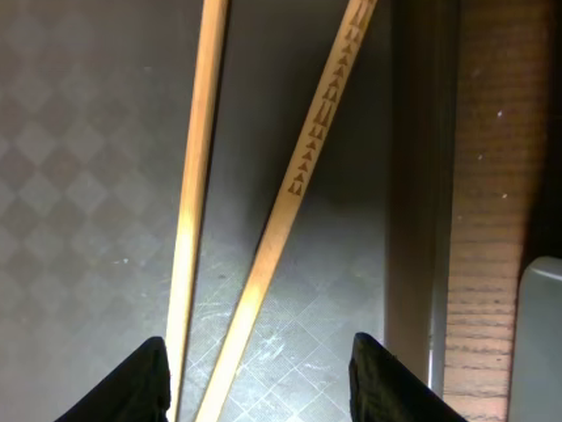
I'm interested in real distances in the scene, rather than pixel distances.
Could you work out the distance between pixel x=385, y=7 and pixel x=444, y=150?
About 0.047 m
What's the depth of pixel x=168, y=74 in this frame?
About 0.139 m
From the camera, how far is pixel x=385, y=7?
About 0.133 m
